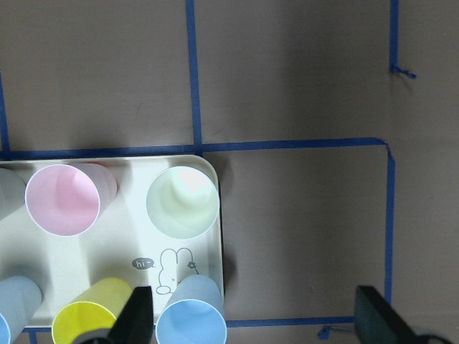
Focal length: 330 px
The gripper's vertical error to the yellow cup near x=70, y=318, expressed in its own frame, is 13.4 centimeters down.
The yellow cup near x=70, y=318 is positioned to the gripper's left.
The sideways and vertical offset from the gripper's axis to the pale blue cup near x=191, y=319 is 6.5 centimeters to the left and 15.9 centimeters down.
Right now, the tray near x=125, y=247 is 31.6 centimeters from the gripper tips.
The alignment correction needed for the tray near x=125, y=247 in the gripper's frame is 15.3 centimeters to the left and 7.0 centimeters down.
